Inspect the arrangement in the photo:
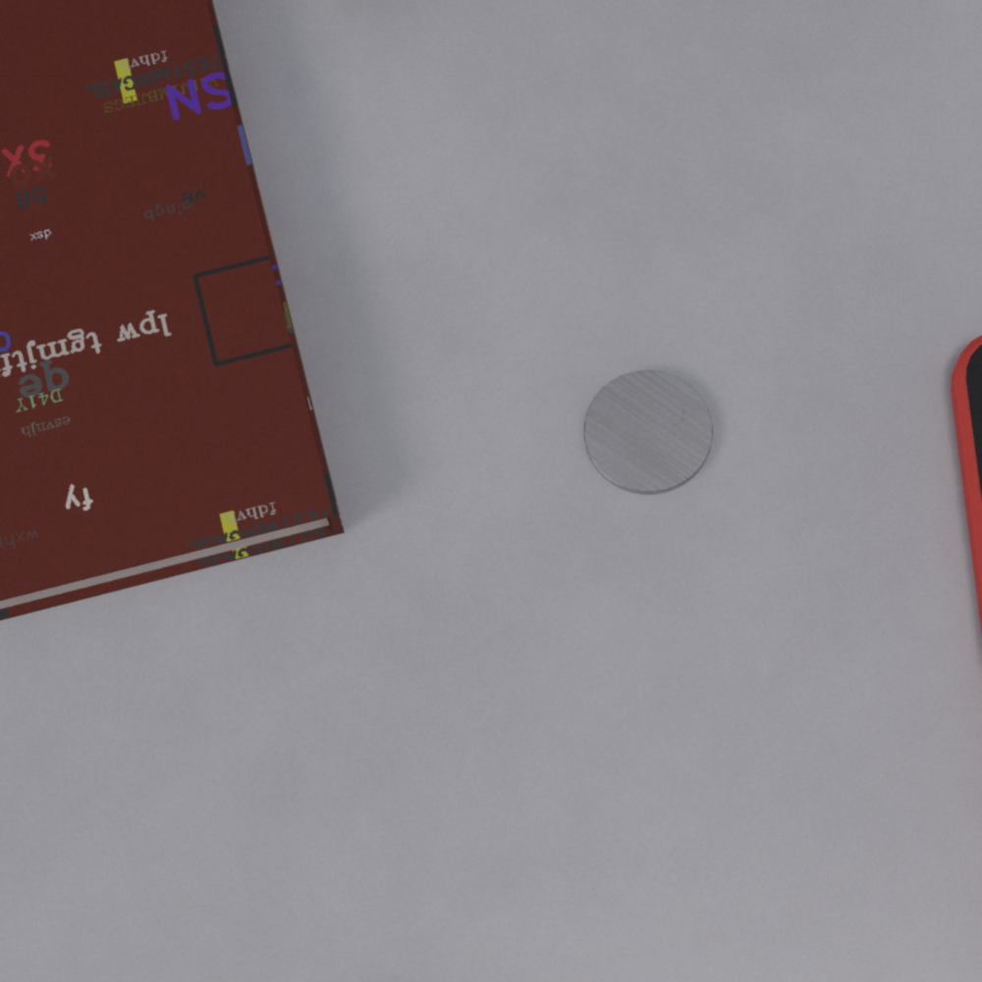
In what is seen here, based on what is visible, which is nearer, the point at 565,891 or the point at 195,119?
the point at 565,891

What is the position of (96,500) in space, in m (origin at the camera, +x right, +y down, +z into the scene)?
(-0.075, 0.002, 0.467)

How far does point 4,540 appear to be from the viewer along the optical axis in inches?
18.31

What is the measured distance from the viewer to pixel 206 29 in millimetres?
495

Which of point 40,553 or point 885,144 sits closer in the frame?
point 40,553

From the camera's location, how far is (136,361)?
18.69 inches

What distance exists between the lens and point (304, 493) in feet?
1.528

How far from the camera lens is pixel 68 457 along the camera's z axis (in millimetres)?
470

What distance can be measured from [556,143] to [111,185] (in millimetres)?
90

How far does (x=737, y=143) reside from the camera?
0.499 m

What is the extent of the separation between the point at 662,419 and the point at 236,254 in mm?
90

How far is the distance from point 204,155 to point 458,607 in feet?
0.340

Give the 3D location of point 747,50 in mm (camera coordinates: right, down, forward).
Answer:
(53, -91, 505)

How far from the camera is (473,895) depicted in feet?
1.496

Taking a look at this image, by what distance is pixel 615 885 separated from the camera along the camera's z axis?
1.494 ft

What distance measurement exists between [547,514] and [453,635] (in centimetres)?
3.0
